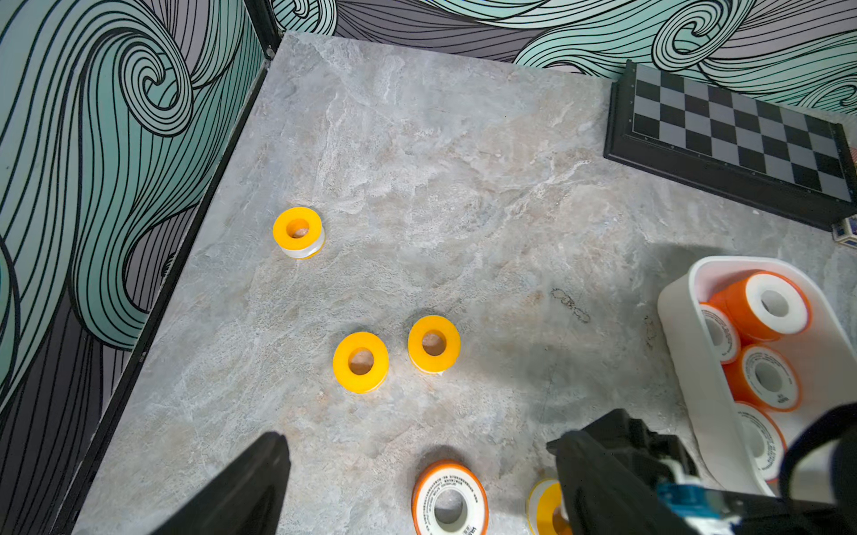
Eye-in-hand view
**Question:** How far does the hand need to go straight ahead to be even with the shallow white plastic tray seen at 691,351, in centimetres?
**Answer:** Around 20.0 centimetres forward.

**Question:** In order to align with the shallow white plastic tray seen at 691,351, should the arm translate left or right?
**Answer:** Confirmed: right.

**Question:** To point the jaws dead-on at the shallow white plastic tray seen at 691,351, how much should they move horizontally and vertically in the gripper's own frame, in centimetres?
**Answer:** It's 30.4 centimetres right and 14.0 centimetres down in the gripper's frame.

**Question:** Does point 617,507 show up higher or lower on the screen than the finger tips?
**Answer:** Point 617,507 is lower in the photo.

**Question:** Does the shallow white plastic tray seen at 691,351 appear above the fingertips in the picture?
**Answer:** Yes.

